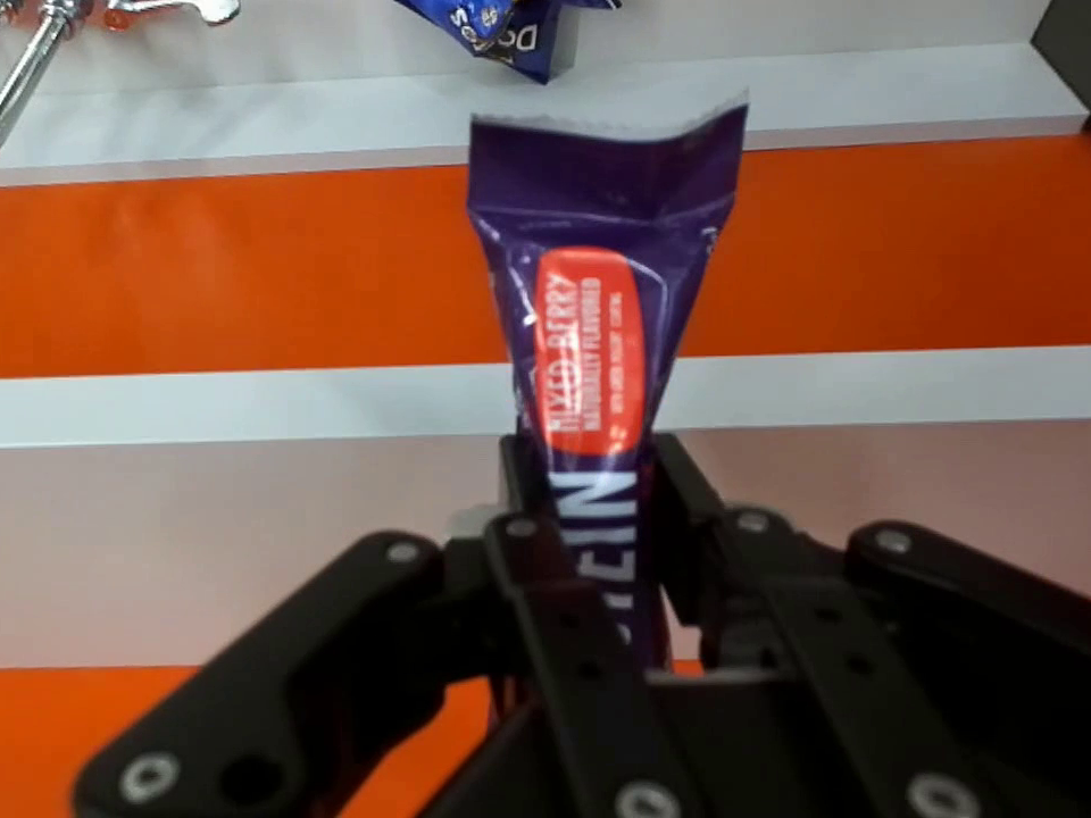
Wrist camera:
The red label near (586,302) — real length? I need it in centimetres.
3.7 cm

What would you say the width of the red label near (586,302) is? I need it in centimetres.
1.9 cm

